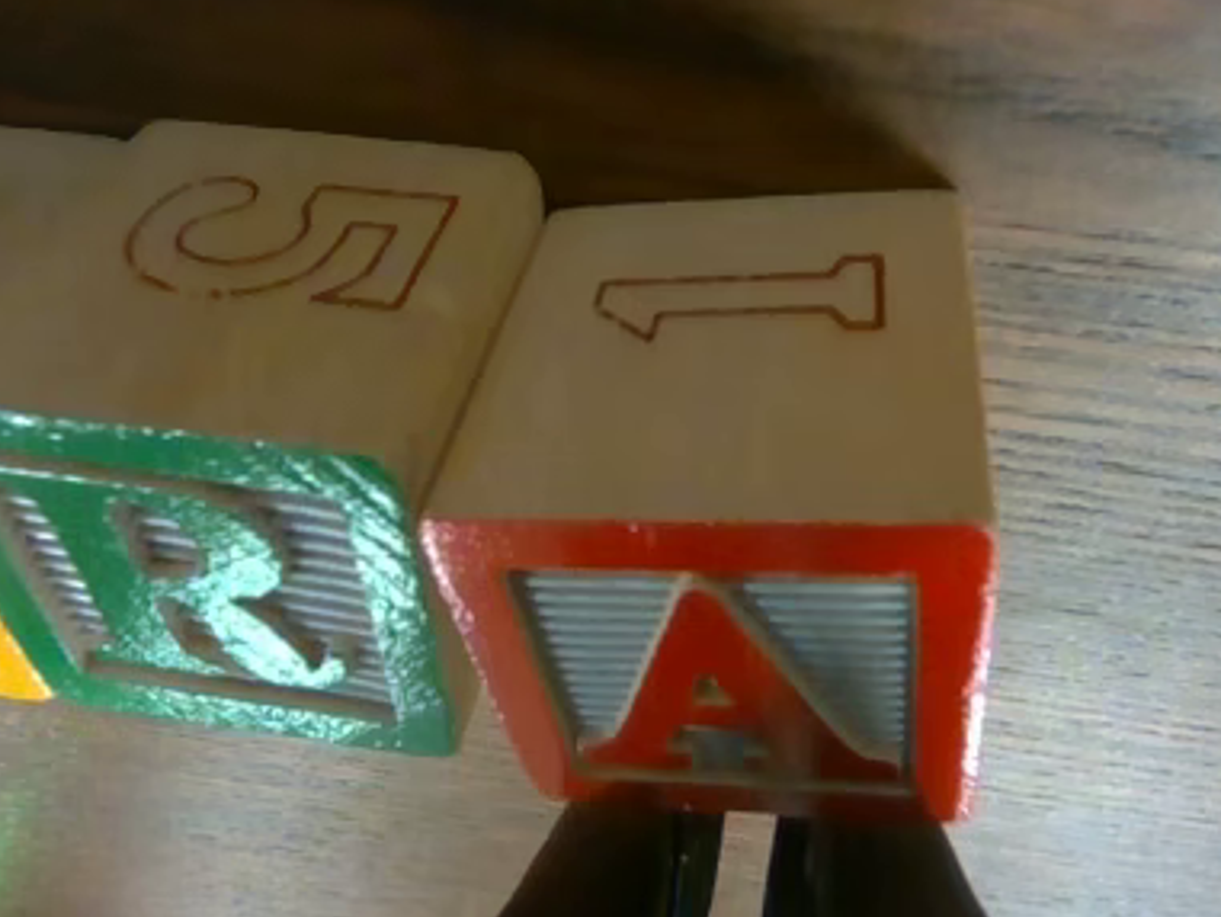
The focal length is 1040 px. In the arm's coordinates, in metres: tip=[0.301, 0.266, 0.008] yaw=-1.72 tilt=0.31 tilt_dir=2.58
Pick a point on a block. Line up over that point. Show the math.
Block: at (709, 517)
Going straight down, the gripper lands at: (703, 616)
Error right in the picture ≈ 0.004 m
Error up in the picture ≈ 0.049 m
Picture right, in the arm's axes = (cos(yaw), sin(yaw)) = (cos(-1.72), sin(-1.72)) = (-0.149, -0.989)
Picture up, in the arm's axes = (-sin(yaw), cos(yaw)) = (0.989, -0.149)
Move = error right × picture right + error up × picture up = 0.004 × (-0.149, -0.989) + 0.049 × (0.989, -0.149) = (0.048, -0.011) m
Target = tip + move = (0.301, 0.266) + (0.048, -0.011) = (0.349, 0.255) m
Distance to move = √(0.048² + (-0.011)²) = 0.049 m
Lined up before the move (within 0.02 m)? 0.049 ≥ 0.02, so no
